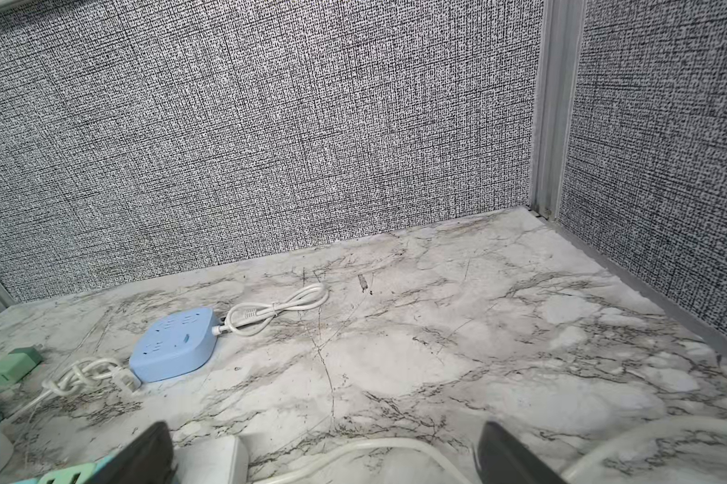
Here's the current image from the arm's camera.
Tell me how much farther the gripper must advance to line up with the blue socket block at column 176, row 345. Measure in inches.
9.8 inches along the approach axis.

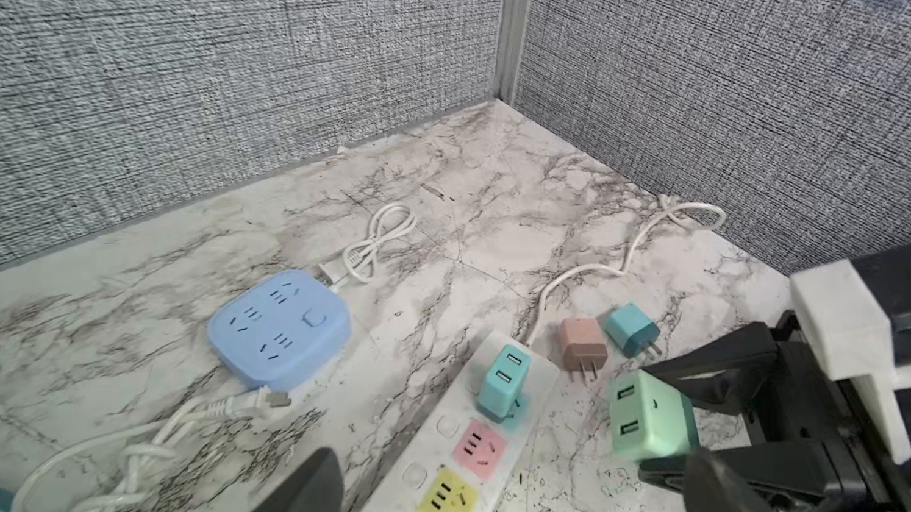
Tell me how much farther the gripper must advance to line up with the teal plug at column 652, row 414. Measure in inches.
3.2 inches along the approach axis.

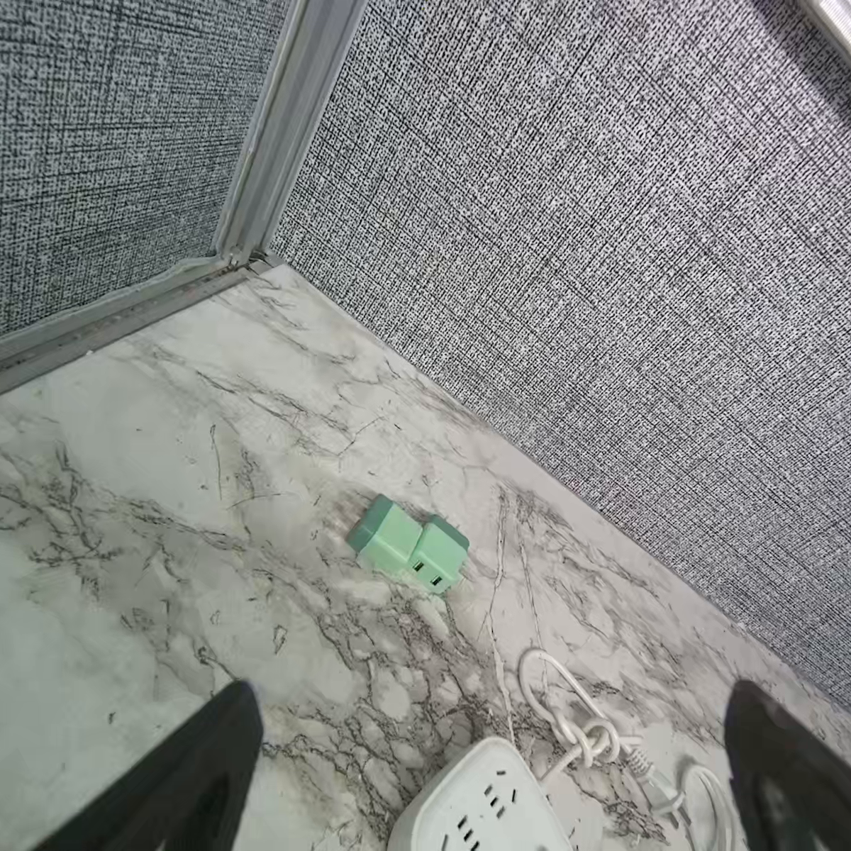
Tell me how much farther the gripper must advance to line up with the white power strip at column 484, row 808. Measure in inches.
3.4 inches along the approach axis.

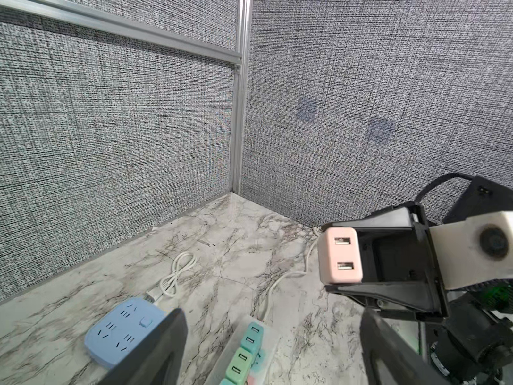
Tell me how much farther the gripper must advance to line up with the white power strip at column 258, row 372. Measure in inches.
4.7 inches along the approach axis.

